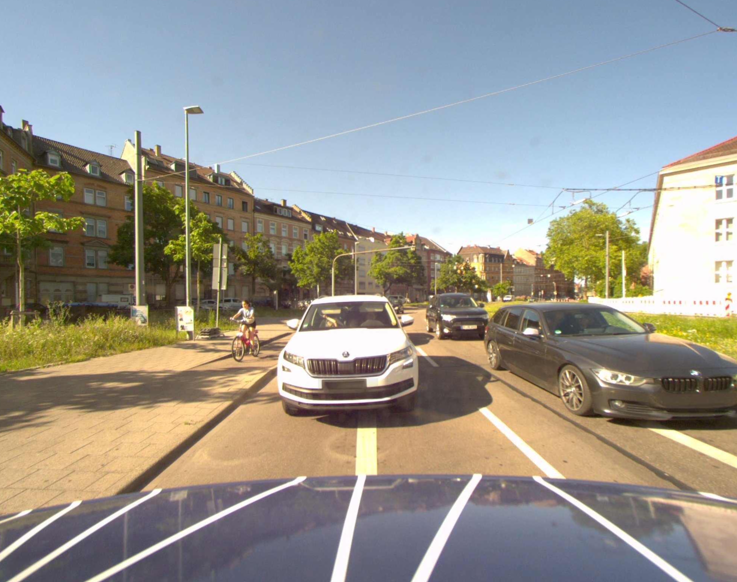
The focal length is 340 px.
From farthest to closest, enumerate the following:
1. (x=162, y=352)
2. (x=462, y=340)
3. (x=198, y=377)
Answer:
1. (x=462, y=340)
2. (x=162, y=352)
3. (x=198, y=377)

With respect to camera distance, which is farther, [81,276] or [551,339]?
[81,276]

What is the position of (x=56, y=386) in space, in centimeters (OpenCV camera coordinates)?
(-579, 177, 617)

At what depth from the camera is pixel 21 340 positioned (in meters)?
8.49

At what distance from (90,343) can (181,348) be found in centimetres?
240

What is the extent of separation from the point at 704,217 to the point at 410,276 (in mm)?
37085

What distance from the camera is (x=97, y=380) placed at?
21.7 feet

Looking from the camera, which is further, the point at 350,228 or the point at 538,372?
the point at 350,228

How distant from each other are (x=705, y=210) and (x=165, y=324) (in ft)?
137

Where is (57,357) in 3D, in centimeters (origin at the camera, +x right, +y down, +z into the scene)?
(-753, 162, 810)

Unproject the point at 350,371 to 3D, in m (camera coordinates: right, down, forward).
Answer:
(-0.20, 0.93, 3.90)

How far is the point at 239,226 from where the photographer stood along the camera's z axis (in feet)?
178

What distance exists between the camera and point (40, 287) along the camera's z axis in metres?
35.4

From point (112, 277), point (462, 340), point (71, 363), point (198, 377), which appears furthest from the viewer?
point (112, 277)

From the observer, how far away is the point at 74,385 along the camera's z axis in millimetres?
6257

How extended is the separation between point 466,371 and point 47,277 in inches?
1812

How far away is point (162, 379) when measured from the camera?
7016 millimetres

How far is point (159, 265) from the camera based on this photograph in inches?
1173

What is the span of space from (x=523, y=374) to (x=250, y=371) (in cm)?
585

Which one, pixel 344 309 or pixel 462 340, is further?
pixel 462 340

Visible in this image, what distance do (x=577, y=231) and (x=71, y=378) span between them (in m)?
72.1

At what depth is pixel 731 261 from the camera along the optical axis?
28.8 meters

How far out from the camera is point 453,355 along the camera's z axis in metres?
9.80
